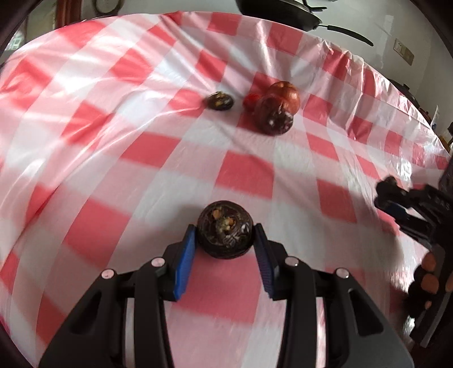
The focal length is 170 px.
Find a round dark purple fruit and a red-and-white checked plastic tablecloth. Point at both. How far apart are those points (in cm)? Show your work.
Round dark purple fruit: pixel (224, 229), depth ≈ 10.5 cm
Red-and-white checked plastic tablecloth: pixel (249, 175), depth ≈ 18.1 cm
Difference across the image ≈ 4.6 cm
Depth difference = 18.1 − 10.5 = 7.6 cm
Distance = √(difference across the image² + depth difference²) = √(4.6² + 7.6²) = 8.9 cm
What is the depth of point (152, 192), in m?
0.15
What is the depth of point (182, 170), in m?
0.17
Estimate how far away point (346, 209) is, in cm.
17.2
